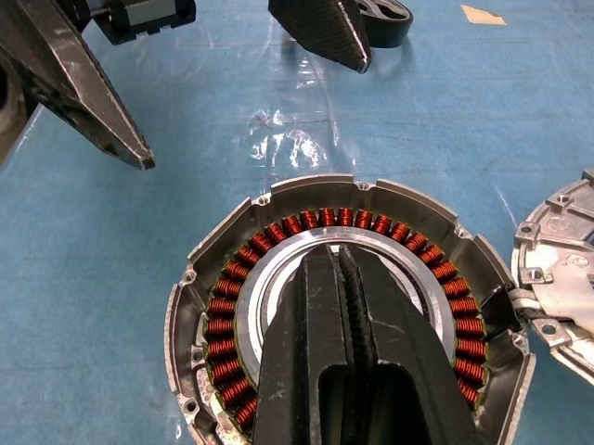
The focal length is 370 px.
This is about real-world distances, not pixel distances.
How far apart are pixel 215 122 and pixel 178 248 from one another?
0.238 feet

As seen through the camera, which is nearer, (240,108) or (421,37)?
(240,108)

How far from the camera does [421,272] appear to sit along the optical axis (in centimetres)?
10.6

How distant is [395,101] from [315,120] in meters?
0.045

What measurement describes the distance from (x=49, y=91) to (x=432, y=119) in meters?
0.162

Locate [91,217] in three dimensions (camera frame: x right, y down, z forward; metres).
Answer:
(-0.084, -0.003, 0.150)

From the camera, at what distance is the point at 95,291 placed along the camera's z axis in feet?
0.432

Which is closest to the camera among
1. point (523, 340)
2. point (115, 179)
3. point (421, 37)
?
point (523, 340)

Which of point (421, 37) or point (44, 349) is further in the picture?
point (421, 37)

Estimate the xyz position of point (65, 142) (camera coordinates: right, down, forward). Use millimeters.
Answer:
(-111, -40, 175)

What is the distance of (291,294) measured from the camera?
0.257 ft

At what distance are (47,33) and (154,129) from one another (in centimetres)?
9.9

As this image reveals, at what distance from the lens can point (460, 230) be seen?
0.365 feet

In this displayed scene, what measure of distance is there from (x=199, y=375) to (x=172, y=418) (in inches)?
0.98

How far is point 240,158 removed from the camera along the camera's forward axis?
0.168 m

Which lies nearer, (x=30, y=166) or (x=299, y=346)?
(x=299, y=346)

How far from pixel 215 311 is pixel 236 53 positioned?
6.69 inches

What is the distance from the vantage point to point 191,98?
192 mm

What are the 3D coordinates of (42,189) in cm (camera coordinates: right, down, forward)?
(-11.1, -1.5, 15.8)

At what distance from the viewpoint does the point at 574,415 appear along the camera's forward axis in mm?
107

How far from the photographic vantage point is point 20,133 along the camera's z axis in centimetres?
17.9

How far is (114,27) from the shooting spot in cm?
12.3

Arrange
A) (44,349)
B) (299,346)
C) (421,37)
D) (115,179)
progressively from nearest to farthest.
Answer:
(299,346), (44,349), (115,179), (421,37)
